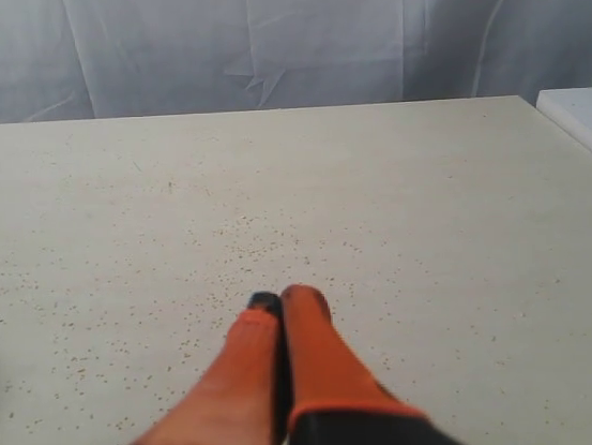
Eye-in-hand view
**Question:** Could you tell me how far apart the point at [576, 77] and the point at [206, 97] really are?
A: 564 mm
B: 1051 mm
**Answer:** A

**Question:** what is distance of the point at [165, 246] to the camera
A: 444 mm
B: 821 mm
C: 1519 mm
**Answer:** A

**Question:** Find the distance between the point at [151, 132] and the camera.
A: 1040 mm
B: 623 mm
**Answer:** B

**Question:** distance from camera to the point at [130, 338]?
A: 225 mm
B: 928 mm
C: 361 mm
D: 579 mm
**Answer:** C

